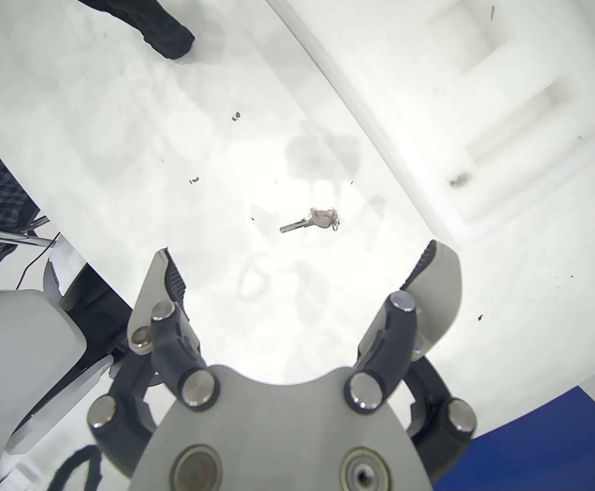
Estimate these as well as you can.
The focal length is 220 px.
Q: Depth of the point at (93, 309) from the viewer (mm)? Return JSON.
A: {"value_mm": 620}
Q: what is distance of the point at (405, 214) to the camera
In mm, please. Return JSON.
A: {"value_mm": 224}
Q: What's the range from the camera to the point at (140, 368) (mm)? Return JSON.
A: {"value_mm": 78}
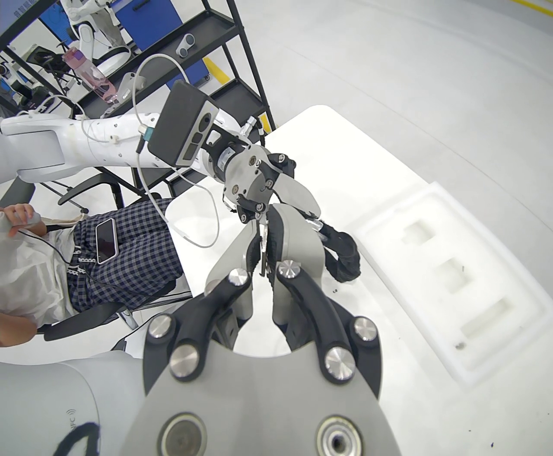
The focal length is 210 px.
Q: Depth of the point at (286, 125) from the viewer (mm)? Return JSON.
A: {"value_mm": 635}
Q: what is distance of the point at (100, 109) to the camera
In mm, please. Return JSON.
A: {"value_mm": 813}
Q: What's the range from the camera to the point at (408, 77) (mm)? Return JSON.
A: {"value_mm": 1375}
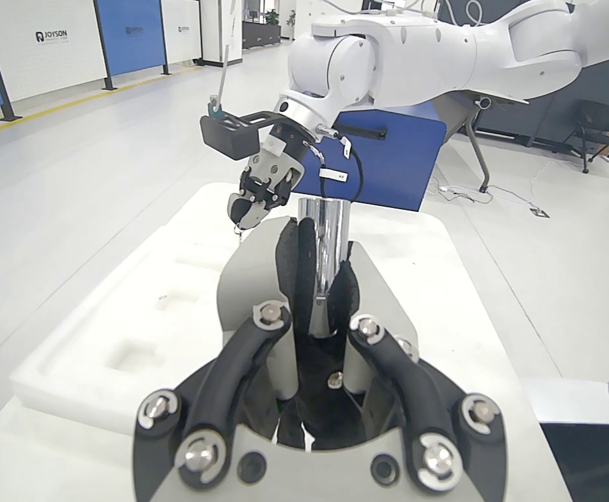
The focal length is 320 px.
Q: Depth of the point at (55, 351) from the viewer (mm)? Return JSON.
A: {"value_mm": 335}
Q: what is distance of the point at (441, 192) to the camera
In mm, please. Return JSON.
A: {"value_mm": 2479}
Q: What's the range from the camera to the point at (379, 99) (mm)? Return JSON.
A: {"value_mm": 424}
